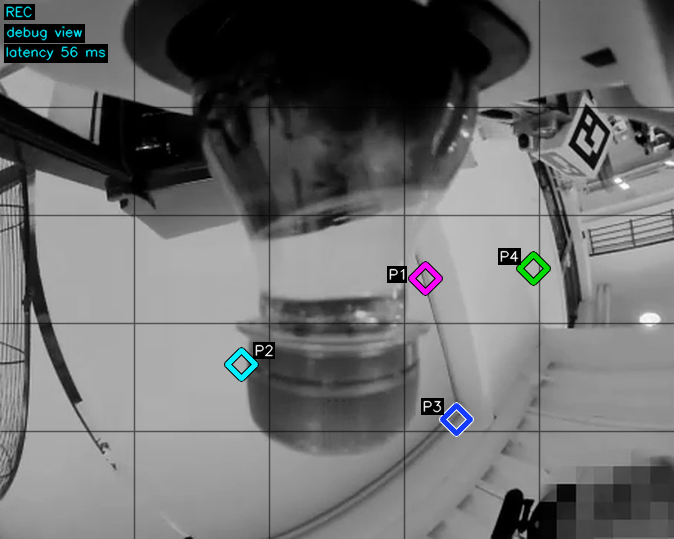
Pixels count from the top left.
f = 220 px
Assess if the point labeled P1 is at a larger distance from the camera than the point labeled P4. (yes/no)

No

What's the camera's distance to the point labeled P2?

86 cm

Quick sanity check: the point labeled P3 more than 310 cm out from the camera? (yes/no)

No

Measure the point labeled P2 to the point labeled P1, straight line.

109 cm

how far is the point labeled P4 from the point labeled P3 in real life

149 cm

